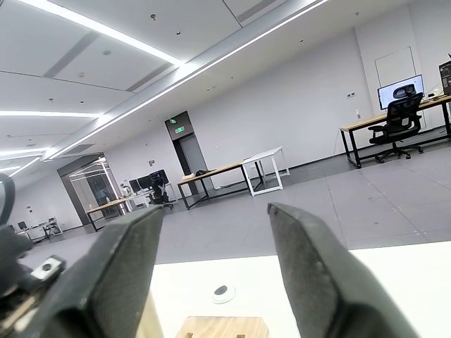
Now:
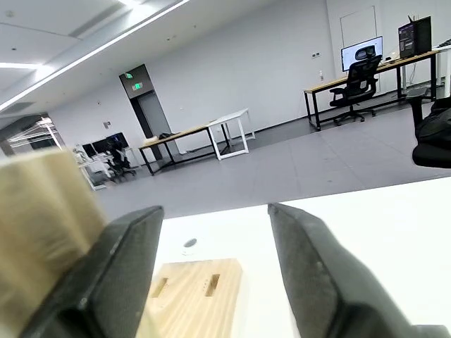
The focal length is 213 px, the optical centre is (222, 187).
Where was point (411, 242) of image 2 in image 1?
out of view
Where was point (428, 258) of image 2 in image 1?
out of view
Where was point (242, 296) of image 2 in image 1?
out of view
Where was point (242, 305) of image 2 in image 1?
out of view
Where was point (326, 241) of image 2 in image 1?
on the gripper
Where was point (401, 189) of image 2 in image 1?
out of view
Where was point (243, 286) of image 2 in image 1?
out of view
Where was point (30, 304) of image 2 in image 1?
out of view
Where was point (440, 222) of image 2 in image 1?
out of view
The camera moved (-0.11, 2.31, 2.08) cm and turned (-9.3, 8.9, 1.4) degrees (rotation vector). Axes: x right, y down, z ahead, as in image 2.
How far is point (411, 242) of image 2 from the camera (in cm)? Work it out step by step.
In image 1: out of view, so can't triangulate
Estimated depth ≈ 28.6 cm
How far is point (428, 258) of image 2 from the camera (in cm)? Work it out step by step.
In image 1: out of view, so can't triangulate
Estimated depth ≈ 25.8 cm
